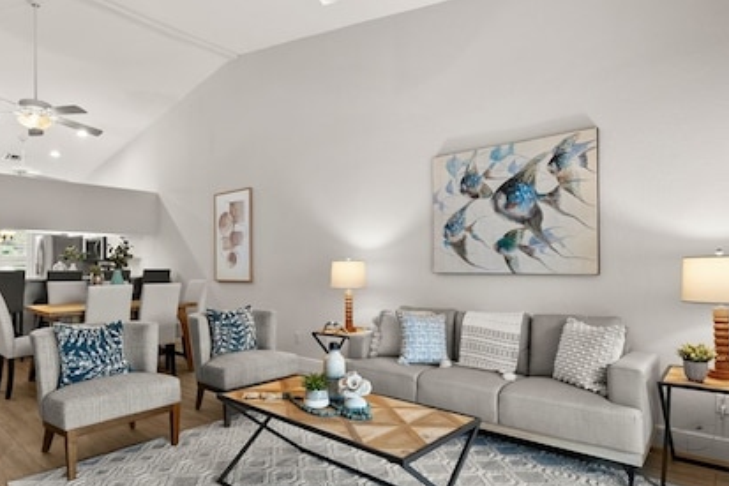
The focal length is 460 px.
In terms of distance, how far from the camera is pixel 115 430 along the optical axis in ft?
10.6

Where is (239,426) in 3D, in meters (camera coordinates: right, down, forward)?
(-0.94, 1.37, 3.33)

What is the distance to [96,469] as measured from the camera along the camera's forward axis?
2.58 meters

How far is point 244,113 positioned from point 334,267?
2.72 m

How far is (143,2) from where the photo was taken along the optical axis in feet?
14.2

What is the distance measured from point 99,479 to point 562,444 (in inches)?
105

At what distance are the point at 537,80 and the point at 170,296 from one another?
13.0 ft

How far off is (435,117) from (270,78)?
7.59ft

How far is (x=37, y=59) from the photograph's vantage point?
532cm

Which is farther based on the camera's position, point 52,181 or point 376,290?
point 52,181

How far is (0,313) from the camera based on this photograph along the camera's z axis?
3864mm

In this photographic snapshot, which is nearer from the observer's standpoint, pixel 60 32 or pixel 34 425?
pixel 34 425

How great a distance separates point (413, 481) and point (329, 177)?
10.5 feet

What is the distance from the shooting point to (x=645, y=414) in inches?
103

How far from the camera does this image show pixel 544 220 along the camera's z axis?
3623mm

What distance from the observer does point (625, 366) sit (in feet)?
8.81

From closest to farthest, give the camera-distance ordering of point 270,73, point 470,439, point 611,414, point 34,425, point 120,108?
point 470,439 → point 611,414 → point 34,425 → point 270,73 → point 120,108

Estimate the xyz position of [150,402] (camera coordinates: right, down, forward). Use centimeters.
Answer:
(-137, 102, 284)

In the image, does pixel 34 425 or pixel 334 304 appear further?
pixel 334 304

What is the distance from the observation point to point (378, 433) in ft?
6.65

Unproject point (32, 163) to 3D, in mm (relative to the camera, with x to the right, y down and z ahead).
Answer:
(-6426, -1523, 8601)

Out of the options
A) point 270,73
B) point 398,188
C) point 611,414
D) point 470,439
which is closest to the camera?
point 470,439

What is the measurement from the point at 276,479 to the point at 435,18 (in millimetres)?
3909
